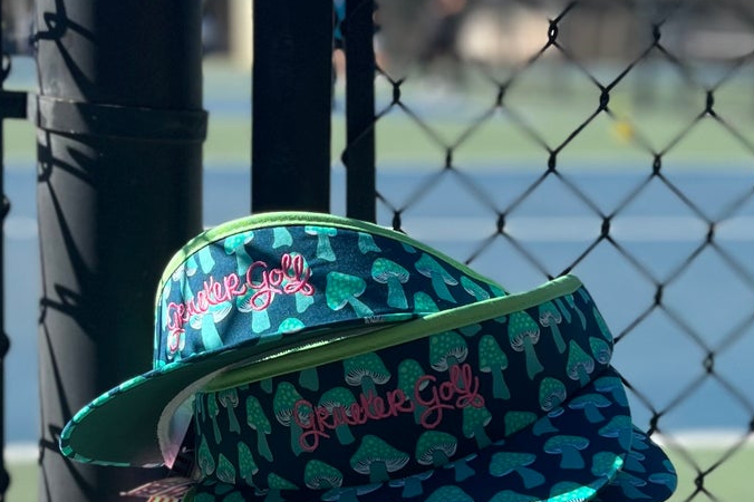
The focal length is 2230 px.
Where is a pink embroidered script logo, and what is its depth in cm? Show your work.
Position in the image: (389, 406)
Edges: (293, 427), (482, 391)
Apparent size = √((482 − 293)² + (427 − 391)²) = 192 px
Actual size ≈ 7.3 cm
Distance from the camera = focal length × actual size / apparent size = 2230 × 7.3 / 192 = 84.8 cm
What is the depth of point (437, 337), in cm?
84.0
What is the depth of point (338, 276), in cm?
85.3
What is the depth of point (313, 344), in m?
0.845
